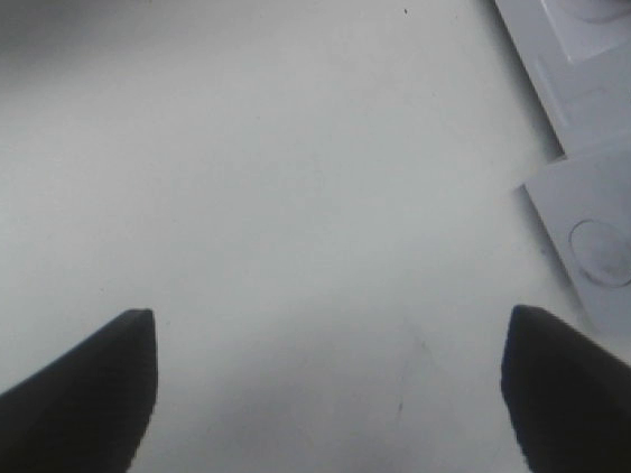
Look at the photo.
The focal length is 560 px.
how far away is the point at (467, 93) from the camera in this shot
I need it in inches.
approx. 12 in
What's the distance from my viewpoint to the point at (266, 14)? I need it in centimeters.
approx. 28 cm
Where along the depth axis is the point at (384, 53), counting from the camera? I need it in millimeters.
approx. 298 mm
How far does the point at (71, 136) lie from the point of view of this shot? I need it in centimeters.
approx. 25 cm
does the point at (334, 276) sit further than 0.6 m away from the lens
no
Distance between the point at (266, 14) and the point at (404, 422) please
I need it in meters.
approx. 0.21 m
